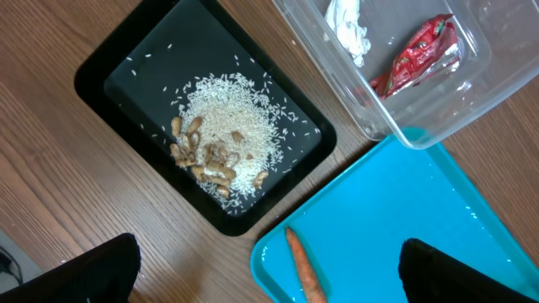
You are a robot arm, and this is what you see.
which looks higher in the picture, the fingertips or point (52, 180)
point (52, 180)
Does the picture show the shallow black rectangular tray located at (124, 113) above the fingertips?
yes
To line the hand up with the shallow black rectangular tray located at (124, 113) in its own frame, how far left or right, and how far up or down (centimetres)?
left 18.7, then down 3.7
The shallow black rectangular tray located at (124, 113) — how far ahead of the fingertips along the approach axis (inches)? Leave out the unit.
10.4
